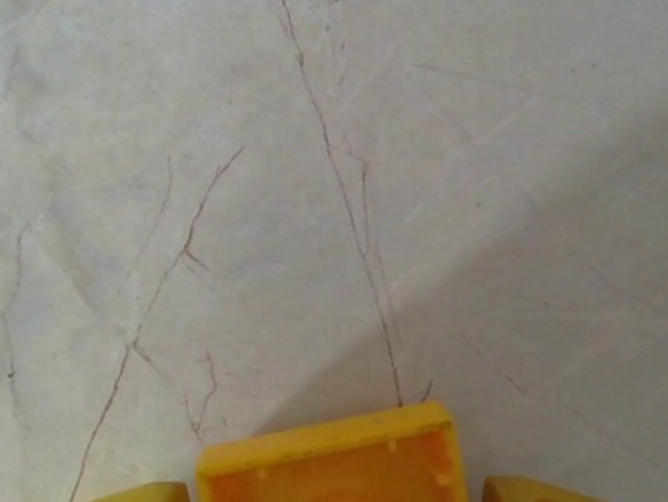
The surface at (x=179, y=450) appears at a camera distance of 9.3 cm.
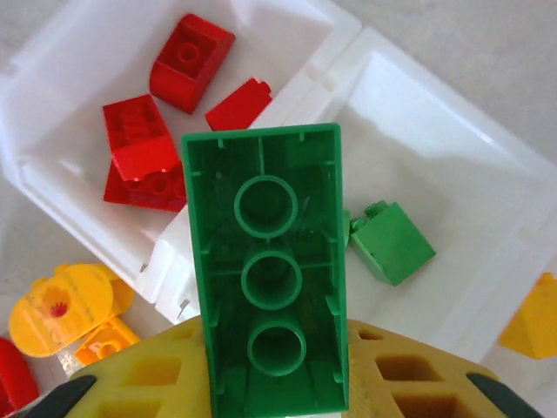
The surface at (x=88, y=109) appears at a camera distance of 21.1 cm.
